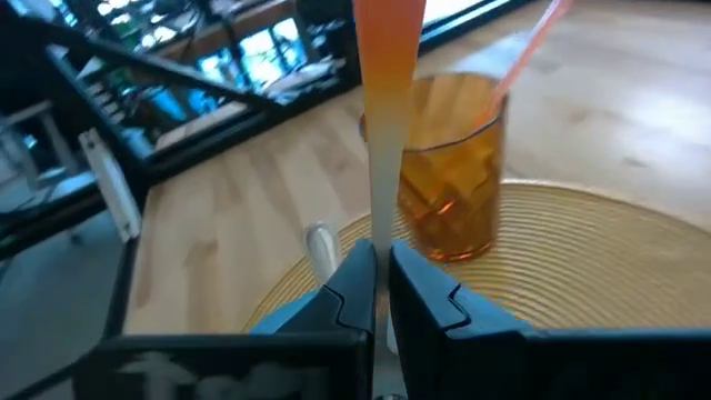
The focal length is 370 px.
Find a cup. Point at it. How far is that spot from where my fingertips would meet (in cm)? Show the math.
Where the fingertips would meet: pixel (389, 260), depth: about 10.9 cm
Cup: pixel (450, 172), depth: about 19.8 cm
Forward = object depth - fingertip depth = 19.8 - 10.9 = 8.9 cm
Right of the fingertips: about 4.2 cm
Down from the fingertips: about -3.2 cm
Straight-line distance = sqrt(forward^2 + right^2 + down^2) = sqrt(8.9^2 + 4.2^2 + (-3.2)^2) = 10.3 cm
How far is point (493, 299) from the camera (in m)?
0.233
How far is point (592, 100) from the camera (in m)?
0.350
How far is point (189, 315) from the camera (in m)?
0.310
